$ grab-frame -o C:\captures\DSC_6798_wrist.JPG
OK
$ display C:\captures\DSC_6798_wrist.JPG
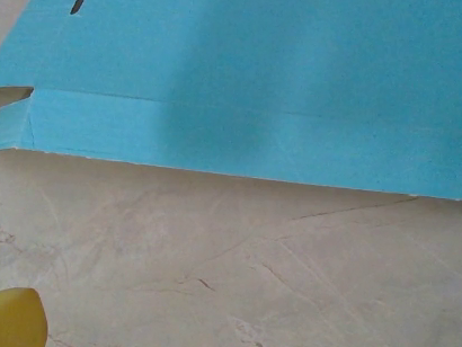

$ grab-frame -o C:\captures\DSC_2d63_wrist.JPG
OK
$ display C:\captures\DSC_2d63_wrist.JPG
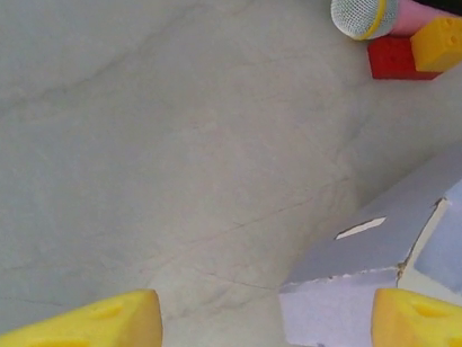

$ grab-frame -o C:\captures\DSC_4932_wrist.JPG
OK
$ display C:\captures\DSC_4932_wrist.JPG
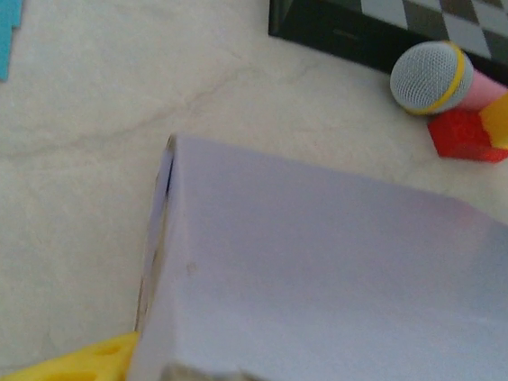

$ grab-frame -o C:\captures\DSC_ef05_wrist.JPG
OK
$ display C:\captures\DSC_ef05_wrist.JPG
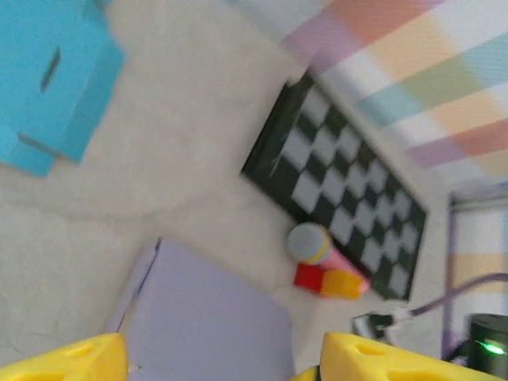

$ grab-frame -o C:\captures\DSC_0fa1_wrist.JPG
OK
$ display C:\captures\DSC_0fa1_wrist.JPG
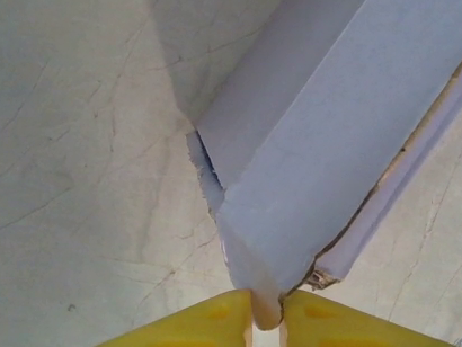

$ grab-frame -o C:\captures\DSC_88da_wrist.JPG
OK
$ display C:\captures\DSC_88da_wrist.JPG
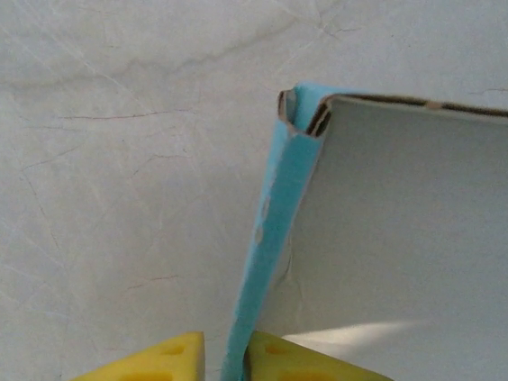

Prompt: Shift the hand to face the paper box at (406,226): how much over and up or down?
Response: The offset is 0.070 metres right and 0.011 metres up.

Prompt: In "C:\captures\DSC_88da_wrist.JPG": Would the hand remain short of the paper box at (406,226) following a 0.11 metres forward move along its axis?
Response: no

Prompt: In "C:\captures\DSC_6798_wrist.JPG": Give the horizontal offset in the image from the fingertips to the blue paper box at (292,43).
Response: About 0.012 metres right.

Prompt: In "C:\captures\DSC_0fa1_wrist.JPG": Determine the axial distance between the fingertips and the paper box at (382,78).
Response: 0.025 metres from the fingertips.

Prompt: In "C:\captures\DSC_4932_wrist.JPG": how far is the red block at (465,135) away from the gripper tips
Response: My estimate: 0.272 metres.

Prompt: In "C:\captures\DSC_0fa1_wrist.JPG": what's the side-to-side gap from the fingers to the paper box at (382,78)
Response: Maybe 0.025 metres right.

